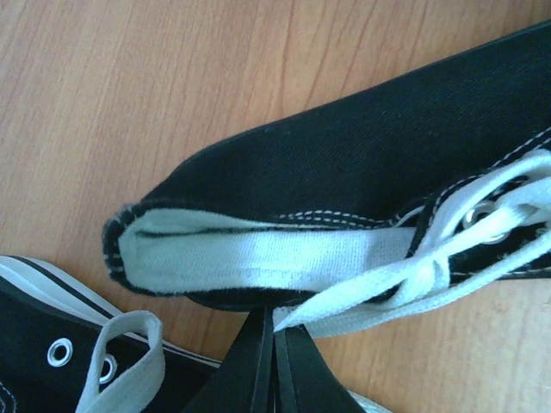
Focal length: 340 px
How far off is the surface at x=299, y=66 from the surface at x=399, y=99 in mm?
Around 52 millimeters.
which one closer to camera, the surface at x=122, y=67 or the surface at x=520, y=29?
The surface at x=520, y=29.
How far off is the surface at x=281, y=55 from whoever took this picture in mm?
Around 149 millimeters.
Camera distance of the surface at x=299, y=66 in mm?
Around 146 millimeters.
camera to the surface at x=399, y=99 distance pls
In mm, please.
Around 112 millimeters.
